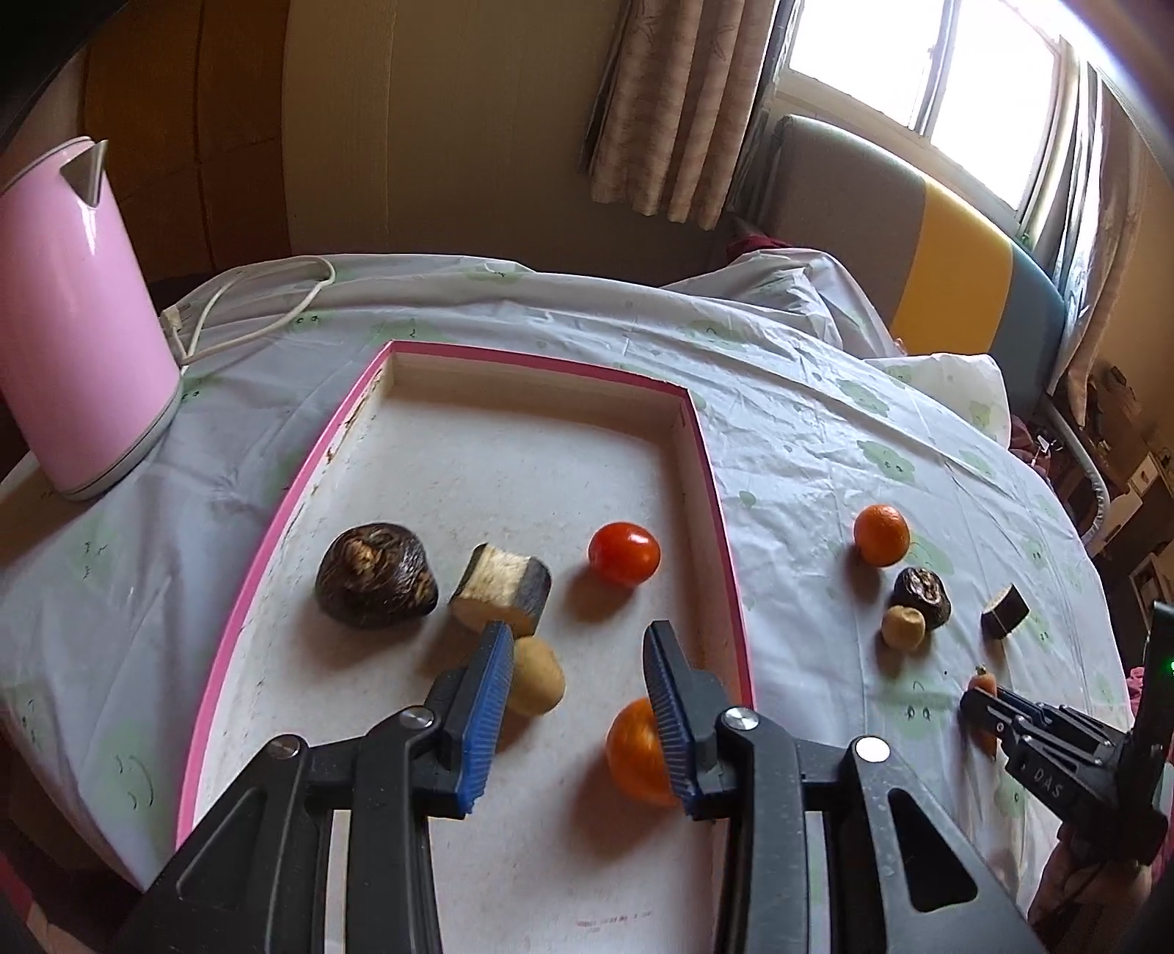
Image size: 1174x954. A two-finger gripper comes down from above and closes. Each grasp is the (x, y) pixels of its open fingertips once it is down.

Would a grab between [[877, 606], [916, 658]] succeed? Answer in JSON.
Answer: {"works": true}

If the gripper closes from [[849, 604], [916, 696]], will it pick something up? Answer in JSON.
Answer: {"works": false, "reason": "misses"}

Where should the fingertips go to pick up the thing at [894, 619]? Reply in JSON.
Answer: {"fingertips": [[862, 589], [927, 677]]}

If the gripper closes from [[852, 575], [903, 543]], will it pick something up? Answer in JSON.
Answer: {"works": true}

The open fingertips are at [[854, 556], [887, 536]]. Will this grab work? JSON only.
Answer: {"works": true}

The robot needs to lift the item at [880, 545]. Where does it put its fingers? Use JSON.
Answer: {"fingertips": [[855, 508], [890, 588]]}

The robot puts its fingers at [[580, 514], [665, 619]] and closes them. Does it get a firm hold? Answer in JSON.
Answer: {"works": true}

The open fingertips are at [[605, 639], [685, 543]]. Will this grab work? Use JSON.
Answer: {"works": false, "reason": "slips"}

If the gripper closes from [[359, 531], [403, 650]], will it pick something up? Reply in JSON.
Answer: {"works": true}

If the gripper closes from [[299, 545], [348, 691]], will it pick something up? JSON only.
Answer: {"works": false, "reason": "slips"}

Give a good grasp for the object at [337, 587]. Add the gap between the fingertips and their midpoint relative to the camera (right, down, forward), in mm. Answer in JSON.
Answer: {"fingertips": [[298, 616], [452, 556]], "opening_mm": 70, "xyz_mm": [-81, 30, 167]}

